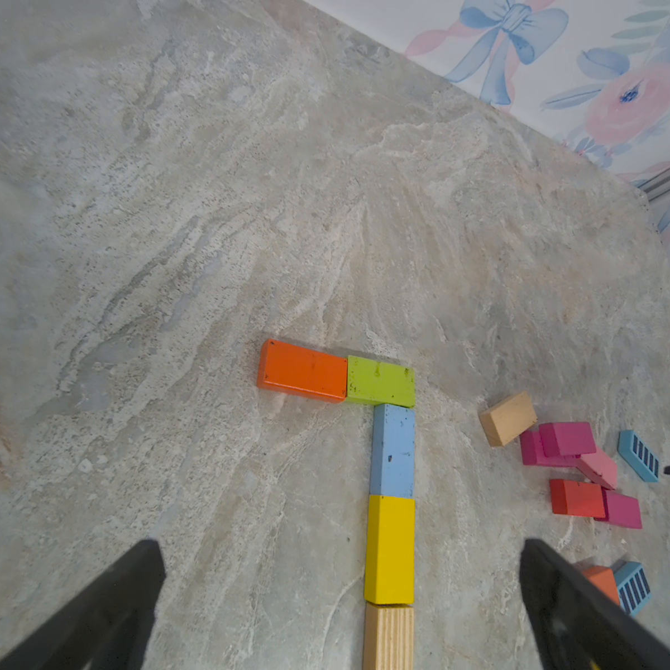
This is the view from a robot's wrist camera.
Is the target, the green block located at column 378, row 382, left or right of where the fingers are?
Answer:
right
Find the depth of the green block located at column 378, row 382. In meters, please. Just the number.
Answer:
0.282
Relative to my fingertips, how far to the side is the lined wood block located at column 508, row 420? In meters, please.
Answer:
0.151 right
My fingers vs the light blue block located at column 393, row 420: how far apart, left to right? In meters, please.
Answer:
0.038 right
From the wrist camera, does the orange block located at column 296, row 371 show up left or right of the gripper?
Answer:
left
